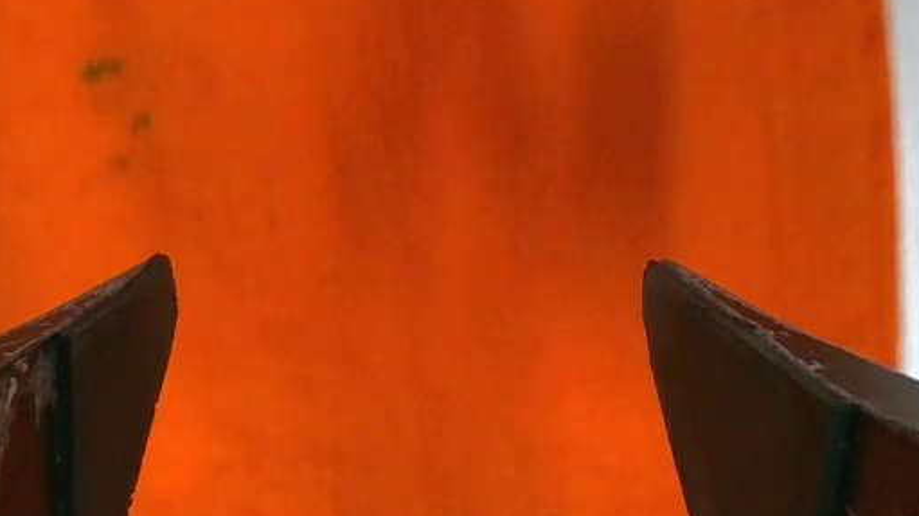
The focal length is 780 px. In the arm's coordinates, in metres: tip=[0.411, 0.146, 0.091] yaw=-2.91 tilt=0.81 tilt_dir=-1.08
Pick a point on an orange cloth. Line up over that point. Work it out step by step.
Orange cloth: at (378, 18)
Going straight down, the gripper lands at: (473, 222)
Error right in the picture ≈ -0.026 m
Error up in the picture ≈ 0.055 m
Picture right, in the arm's axes = (cos(yaw), sin(yaw)) = (cos(-2.91), sin(-2.91)) = (-0.973, -0.230)
Picture up, in the arm's axes = (-sin(yaw), cos(yaw)) = (0.230, -0.973)
Move = error right × picture right + error up × picture up = -0.026 × (-0.973, -0.230) + 0.055 × (0.230, -0.973) = (0.038, -0.048) m
Target = tip + move = (0.411, 0.146) + (0.038, -0.048) = (0.449, 0.098) m
Length of the move = √(0.038² + (-0.048)²) = 0.061 m
Lined up before moving (within 0.02 m)? 0.061 ≥ 0.02, so no
